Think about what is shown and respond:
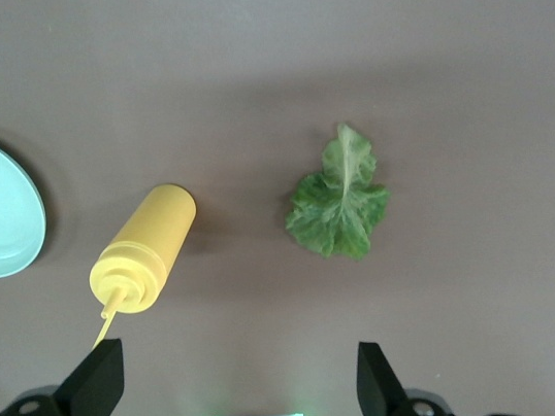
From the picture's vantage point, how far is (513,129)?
0.445 meters

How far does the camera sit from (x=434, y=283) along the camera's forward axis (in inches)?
21.12

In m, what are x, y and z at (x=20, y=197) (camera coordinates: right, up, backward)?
(-0.316, 0.013, -0.481)

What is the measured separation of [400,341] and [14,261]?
54.0 centimetres

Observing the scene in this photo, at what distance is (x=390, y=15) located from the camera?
15.68 inches

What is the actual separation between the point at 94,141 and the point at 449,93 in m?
0.401

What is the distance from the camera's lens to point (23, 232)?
0.501 metres

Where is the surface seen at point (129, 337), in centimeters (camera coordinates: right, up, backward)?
(-21.9, -19.1, -58.5)

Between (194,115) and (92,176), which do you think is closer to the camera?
(194,115)

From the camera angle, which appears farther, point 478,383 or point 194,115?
point 478,383

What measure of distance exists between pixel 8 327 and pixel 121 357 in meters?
0.563

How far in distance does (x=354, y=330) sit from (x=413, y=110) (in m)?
0.315

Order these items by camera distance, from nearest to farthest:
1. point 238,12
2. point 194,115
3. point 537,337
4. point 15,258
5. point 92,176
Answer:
point 238,12
point 194,115
point 92,176
point 15,258
point 537,337

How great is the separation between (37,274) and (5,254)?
0.155 feet

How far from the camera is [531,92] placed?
1.405ft

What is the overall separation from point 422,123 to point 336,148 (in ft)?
0.325

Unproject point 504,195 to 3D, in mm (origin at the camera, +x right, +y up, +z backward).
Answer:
(273, 16, -480)

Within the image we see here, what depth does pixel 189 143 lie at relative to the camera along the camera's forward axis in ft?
1.501

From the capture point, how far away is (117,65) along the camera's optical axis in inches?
16.58

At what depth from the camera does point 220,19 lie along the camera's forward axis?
401mm

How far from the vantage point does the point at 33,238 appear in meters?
0.498

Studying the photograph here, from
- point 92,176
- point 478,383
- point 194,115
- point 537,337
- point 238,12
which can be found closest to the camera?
point 238,12
